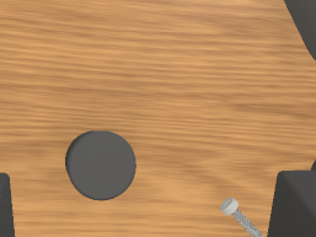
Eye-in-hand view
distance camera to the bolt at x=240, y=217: 269 mm.
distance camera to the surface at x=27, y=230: 243 mm.
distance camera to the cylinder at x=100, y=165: 219 mm.
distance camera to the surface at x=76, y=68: 253 mm.
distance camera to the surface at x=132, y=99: 262 mm.
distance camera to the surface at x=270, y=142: 285 mm.
